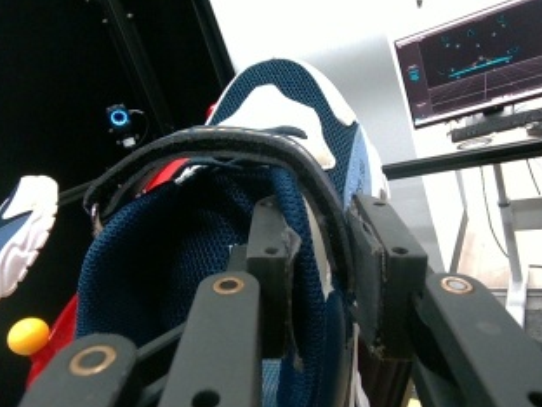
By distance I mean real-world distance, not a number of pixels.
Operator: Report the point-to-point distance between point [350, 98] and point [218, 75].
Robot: Around 0.56 metres.
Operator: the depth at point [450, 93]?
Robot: Around 1.44 metres.
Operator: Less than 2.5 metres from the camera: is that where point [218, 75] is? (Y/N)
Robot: Y.
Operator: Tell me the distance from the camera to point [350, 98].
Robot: Around 1.62 metres.
